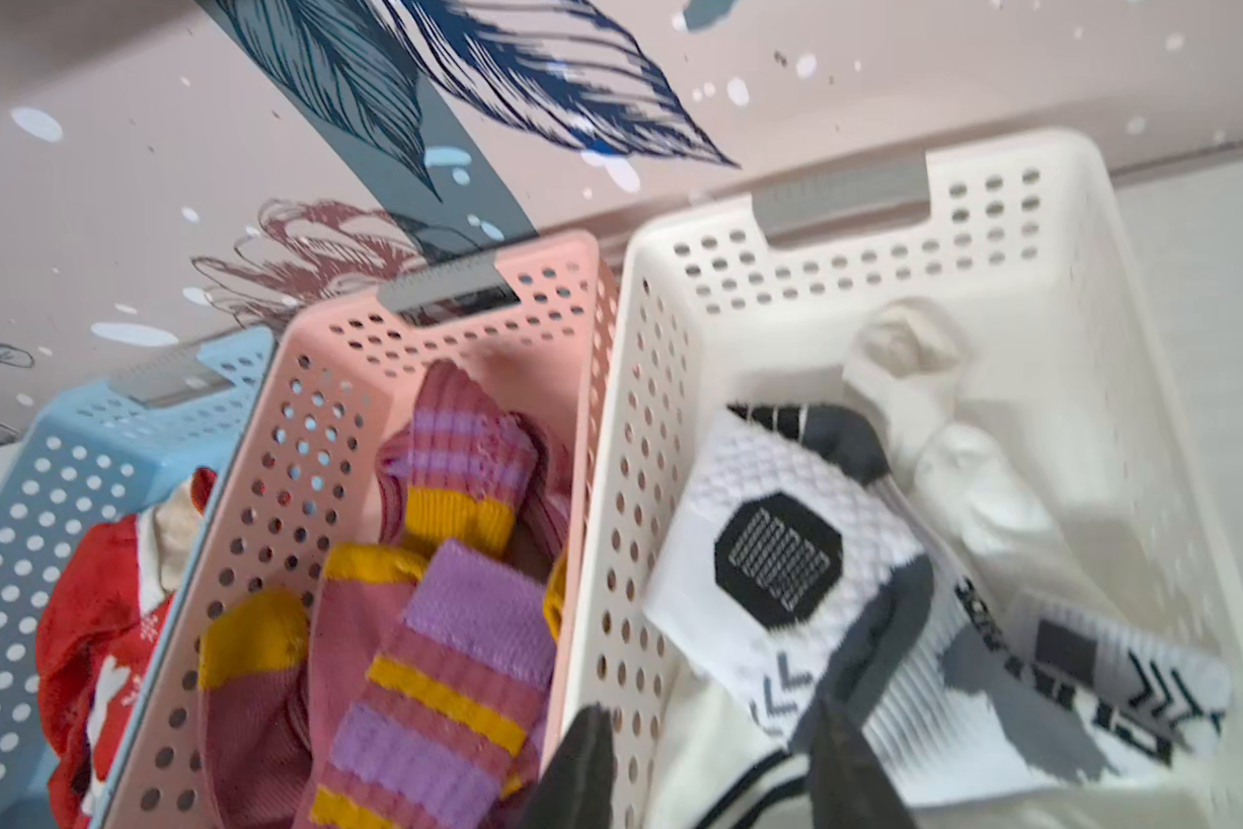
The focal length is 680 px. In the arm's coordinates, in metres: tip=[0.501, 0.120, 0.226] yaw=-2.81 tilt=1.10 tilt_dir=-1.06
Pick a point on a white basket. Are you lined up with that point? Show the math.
White basket: at (1085, 254)
Going straight down, the gripper lands at: (885, 816)
Gap right in the image ~ 0.116 m
Gap up in the image ~ 0.185 m
Image right, in the arm's axes = (cos(yaw), sin(yaw)) = (cos(-2.81), sin(-2.81)) = (-0.946, -0.326)
Image up, in the arm's axes = (-sin(yaw), cos(yaw)) = (0.326, -0.946)
Move = gap right * image right + gap up * image up = 0.116 * (-0.946, -0.326) + 0.185 * (0.326, -0.946) = (-0.049, -0.213) m
Goal = tip + move = (0.501, 0.120) + (-0.049, -0.213) = (0.452, -0.093) m
Length of the move = sqrt((-0.049)**2 + (-0.213)**2) = 0.219 m
Lined up (within 0.02 m)? 0.219 >= 0.02, so no
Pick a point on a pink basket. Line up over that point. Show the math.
Pink basket: at (317, 422)
Going straight down, the gripper lands at: (885, 816)
Gap right in the image ~ -0.303 m
Gap up in the image ~ 0.185 m
Image right, in the arm's axes = (cos(yaw), sin(yaw)) = (cos(-2.81), sin(-2.81)) = (-0.946, -0.326)
Image up, in the arm's axes = (-sin(yaw), cos(yaw)) = (0.326, -0.946)
Move = gap right * image right + gap up * image up = -0.303 * (-0.946, -0.326) + 0.185 * (0.326, -0.946) = (0.347, -0.076) m
Goal = tip + move = (0.501, 0.120) + (0.347, -0.076) = (0.848, 0.044) m
Length of the move = sqrt(0.347**2 + (-0.076)**2) = 0.355 m
Lined up before the move (within 0.02 m)? 0.355 >= 0.02, so no
